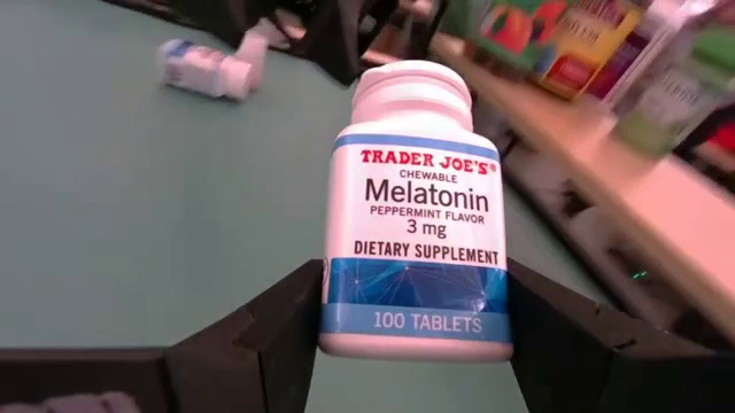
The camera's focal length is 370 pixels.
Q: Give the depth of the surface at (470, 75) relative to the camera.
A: Estimated at 31 centimetres.
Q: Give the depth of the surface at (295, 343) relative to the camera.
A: Estimated at 8 centimetres.
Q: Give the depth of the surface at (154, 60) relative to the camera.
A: Estimated at 40 centimetres.
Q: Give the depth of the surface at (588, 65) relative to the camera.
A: Estimated at 32 centimetres.
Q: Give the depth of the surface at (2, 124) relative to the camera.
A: Estimated at 26 centimetres.
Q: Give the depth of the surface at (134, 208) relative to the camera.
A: Estimated at 26 centimetres.
